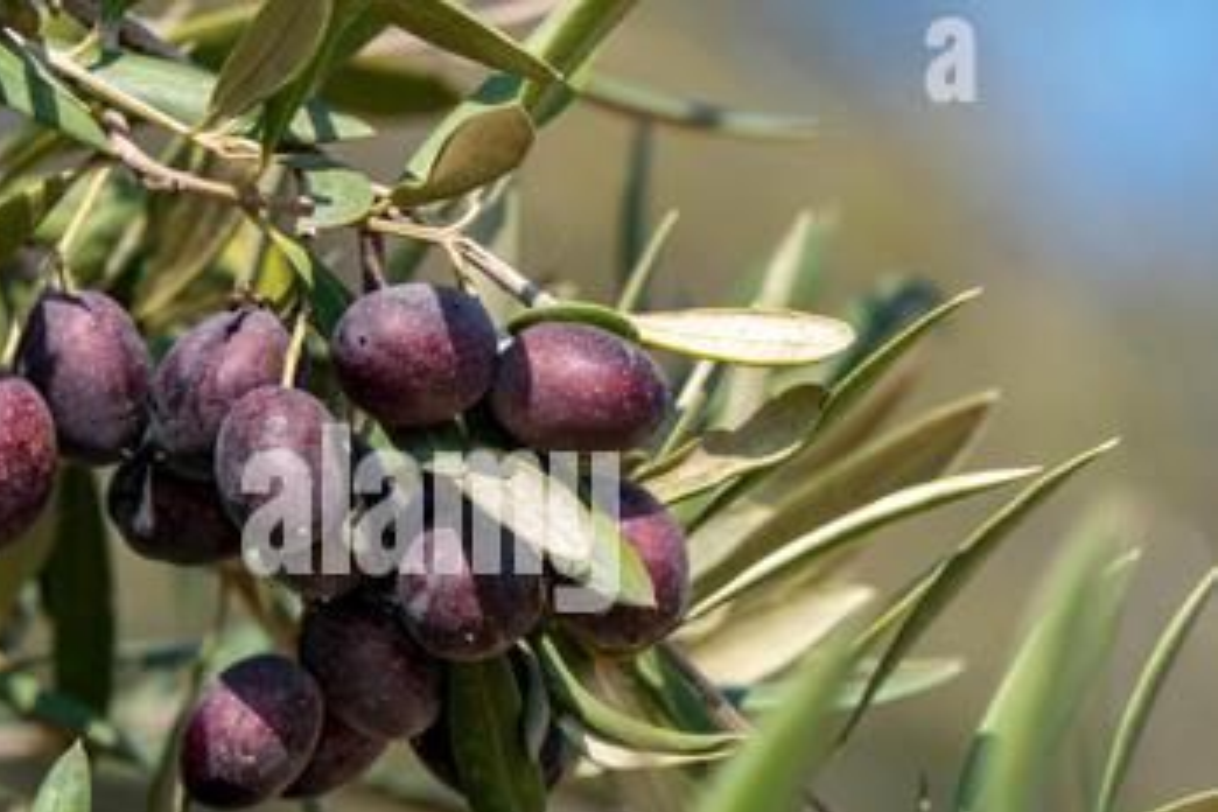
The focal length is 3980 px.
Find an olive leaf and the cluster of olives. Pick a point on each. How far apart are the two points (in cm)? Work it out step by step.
Olive leaf: pixel (747, 334), depth: about 51.6 cm
Cluster of olives: pixel (211, 502), depth: about 52.8 cm
Gap in the image plane: about 7.3 cm
Depth gap = 52.8 - 51.6 = 1.2 cm
Straight-line distance = sqrt(gap in the image plane^2 + depth gap^2) = sqrt(7.3^2 + 1.2^2) = 7.4 cm
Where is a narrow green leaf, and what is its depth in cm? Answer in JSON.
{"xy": [1044, 705], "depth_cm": 40.3}
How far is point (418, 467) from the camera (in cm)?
50.5
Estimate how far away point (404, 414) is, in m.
0.50
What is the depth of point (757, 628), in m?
0.63
